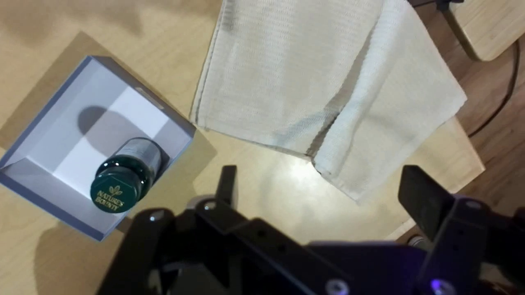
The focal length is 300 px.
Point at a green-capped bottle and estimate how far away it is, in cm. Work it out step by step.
Location: (128, 171)
Opposite edges: (109, 157), (145, 194)
Size in the image = sqrt((145 - 109)^2 + (194 - 157)^2) = 52 px
Physical size ≈ 4.6 cm
Distance from the camera = focal length * physical size / size in the image = 300 * 4.6 / 52 = 26.5 cm
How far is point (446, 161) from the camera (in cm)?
43.1
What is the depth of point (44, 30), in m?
0.32
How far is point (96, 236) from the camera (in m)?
0.34
